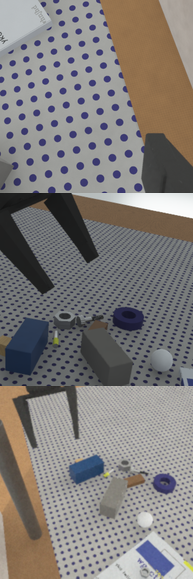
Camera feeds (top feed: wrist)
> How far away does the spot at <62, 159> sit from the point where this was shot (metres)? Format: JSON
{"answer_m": 0.350}
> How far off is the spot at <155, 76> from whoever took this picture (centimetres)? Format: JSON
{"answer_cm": 127.5}
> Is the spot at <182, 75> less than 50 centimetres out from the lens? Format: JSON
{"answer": false}
